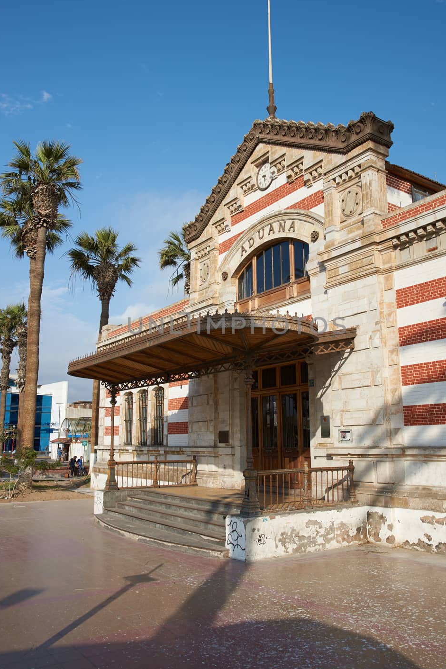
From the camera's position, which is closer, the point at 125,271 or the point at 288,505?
the point at 288,505

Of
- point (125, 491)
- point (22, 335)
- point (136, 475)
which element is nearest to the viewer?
point (125, 491)

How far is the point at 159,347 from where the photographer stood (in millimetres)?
11650

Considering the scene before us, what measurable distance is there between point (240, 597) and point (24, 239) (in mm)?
18986

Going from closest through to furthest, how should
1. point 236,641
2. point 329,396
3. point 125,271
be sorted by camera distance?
1. point 236,641
2. point 329,396
3. point 125,271

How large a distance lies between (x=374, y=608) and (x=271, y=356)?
6.01 m

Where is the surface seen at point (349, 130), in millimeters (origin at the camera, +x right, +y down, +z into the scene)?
(2786, -4520, 11848)

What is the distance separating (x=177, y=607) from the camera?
6.34 m

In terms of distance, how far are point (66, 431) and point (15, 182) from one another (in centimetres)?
4151

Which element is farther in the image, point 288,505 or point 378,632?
point 288,505

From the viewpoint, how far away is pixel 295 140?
44.0 ft

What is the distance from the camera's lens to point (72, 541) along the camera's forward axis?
10606 millimetres

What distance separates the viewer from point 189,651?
16.5 feet

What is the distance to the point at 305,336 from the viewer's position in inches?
413

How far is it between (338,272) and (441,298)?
8.46 ft

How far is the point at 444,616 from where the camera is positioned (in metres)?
5.96

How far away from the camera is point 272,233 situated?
14.0m

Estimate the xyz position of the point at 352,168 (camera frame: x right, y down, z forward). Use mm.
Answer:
(2836, -3618, 11726)

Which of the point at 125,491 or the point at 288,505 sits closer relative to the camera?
the point at 288,505

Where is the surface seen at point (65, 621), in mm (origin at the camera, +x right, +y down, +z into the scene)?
(-1671, 3055, 5882)

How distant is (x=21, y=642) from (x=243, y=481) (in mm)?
9275

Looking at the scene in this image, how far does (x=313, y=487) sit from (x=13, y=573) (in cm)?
614

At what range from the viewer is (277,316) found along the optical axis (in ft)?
31.9
